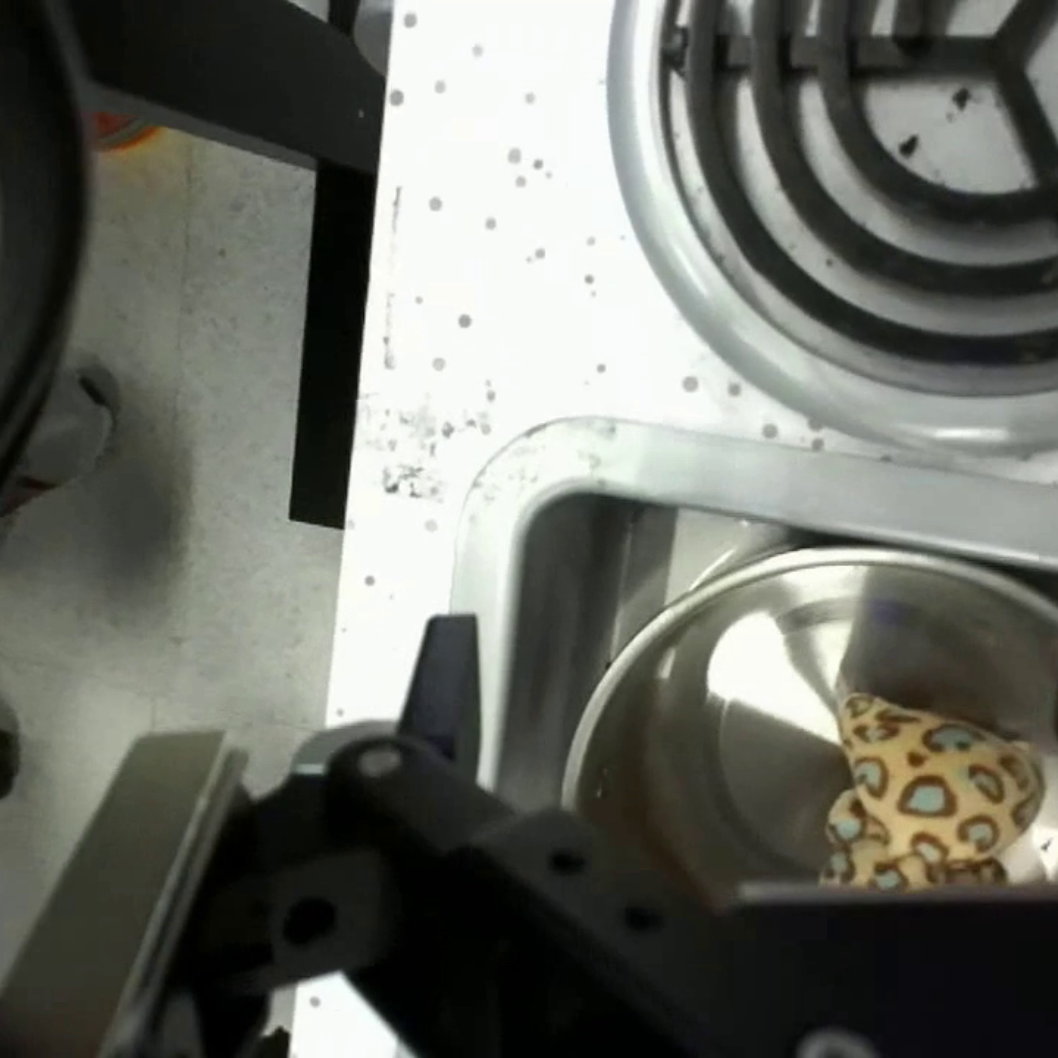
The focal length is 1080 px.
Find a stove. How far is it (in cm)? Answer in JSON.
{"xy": [1007, 215], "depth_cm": 17.8}
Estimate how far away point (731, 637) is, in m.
0.22
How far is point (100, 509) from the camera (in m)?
0.86
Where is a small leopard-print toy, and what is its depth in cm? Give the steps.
Pixel: (941, 803)
Edges: (849, 789), (1036, 808)
Apparent size = √((1036 − 849)² + (808 − 789)²) = 188 px
Real size ≈ 3.4 cm
Distance = focal length × real size ÷ apparent size = 1080 × 3.4 ÷ 188 = 19.5 cm
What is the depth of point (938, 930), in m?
0.09
